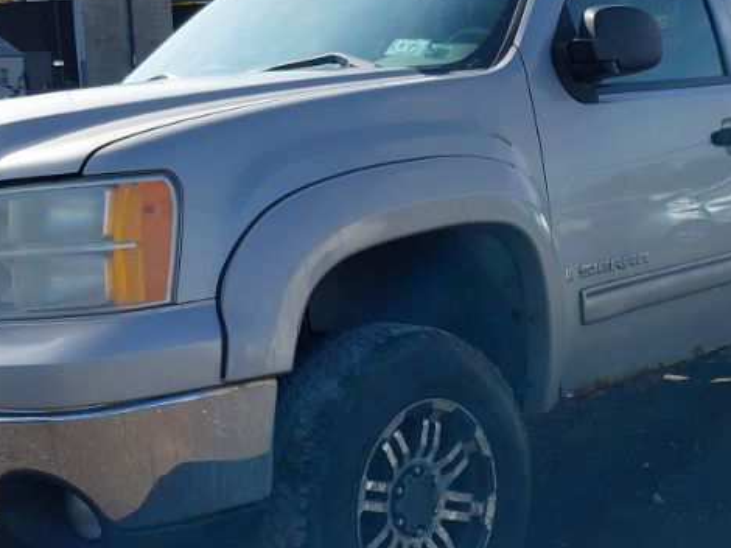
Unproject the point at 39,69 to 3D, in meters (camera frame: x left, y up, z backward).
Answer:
(9.20, 5.77, -39.62)

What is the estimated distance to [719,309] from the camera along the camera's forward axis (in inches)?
182

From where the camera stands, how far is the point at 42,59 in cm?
3932

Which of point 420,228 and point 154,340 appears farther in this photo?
point 420,228

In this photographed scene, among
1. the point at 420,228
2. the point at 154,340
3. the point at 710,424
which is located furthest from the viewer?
the point at 710,424

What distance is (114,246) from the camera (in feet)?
9.79

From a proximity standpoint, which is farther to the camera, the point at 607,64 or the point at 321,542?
the point at 607,64

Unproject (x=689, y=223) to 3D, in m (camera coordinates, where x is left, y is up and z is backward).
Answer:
(-1.03, 0.16, -4.39)

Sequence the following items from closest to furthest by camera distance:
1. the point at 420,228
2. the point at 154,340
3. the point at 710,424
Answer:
the point at 154,340 → the point at 420,228 → the point at 710,424

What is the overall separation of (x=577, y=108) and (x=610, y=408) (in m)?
2.48

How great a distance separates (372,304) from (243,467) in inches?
37.8

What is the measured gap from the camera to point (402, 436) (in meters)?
3.46

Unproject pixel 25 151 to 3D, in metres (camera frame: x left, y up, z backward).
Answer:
(0.75, 0.27, -3.11)

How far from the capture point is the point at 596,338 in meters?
4.11

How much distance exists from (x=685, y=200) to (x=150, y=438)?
2136 mm

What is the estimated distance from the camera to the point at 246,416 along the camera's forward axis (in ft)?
10.0

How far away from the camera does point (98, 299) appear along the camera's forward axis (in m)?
2.99

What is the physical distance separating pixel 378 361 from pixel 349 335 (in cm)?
14

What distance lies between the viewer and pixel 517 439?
3691mm

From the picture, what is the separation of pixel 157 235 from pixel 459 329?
1.36 metres

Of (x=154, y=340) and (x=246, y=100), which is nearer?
(x=154, y=340)

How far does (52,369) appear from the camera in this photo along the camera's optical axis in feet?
9.45

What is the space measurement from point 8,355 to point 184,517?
1.67 ft
